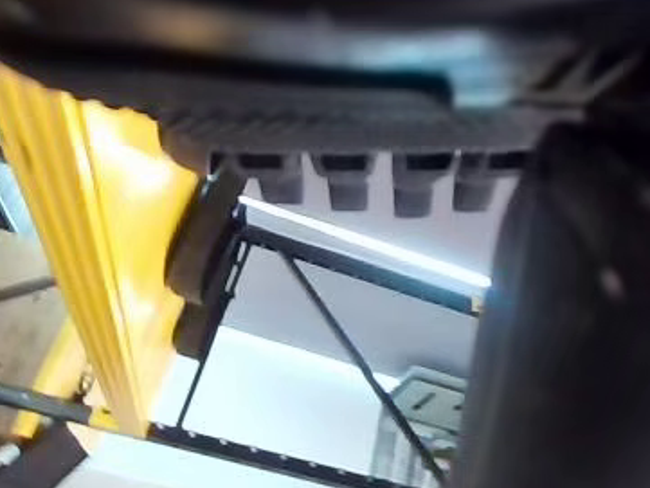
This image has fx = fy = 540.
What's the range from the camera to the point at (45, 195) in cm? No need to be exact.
37 centimeters
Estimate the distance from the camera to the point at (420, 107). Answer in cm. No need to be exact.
6 centimeters
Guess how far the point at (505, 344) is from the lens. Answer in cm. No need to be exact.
6 centimeters
